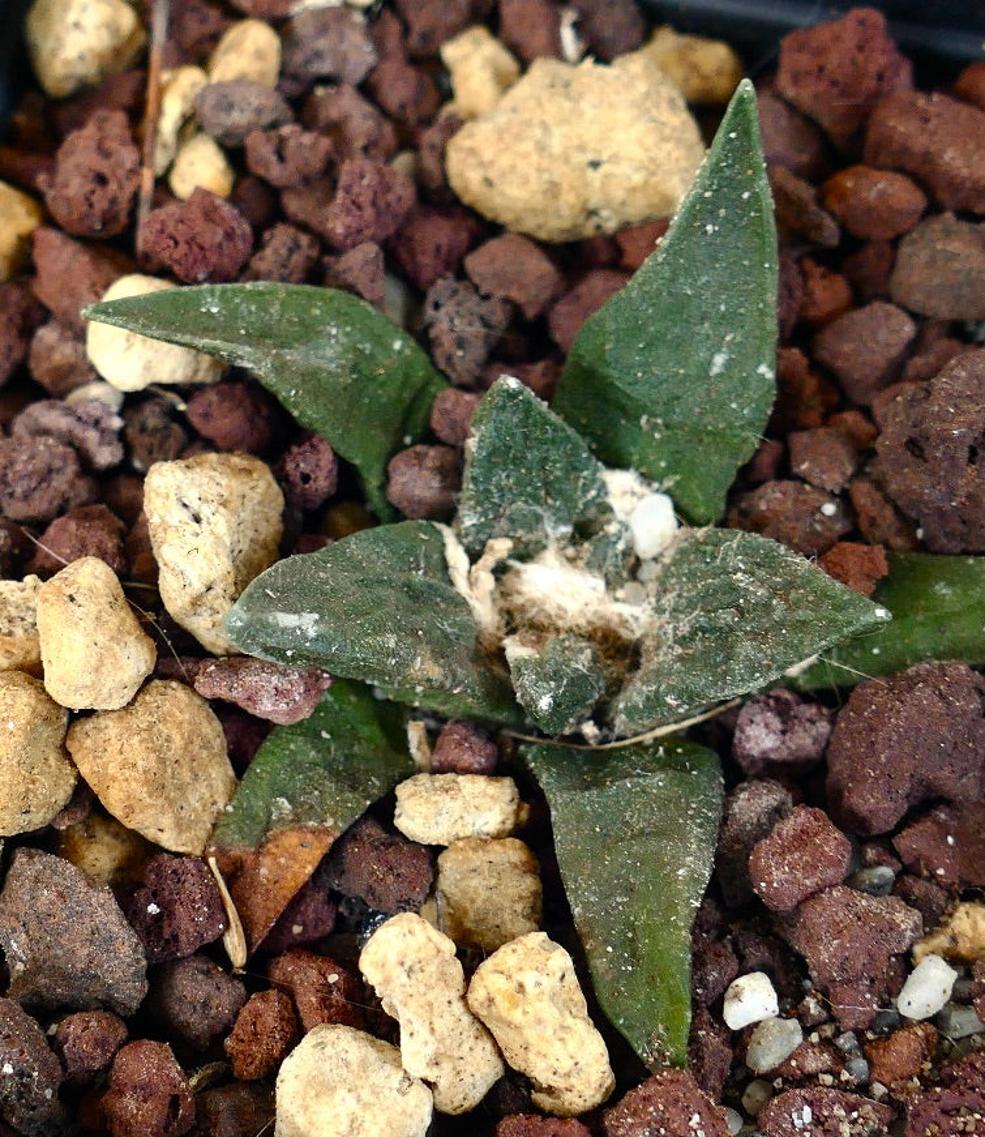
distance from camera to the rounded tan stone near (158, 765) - 0.093m.
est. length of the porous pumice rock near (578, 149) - 0.016m.
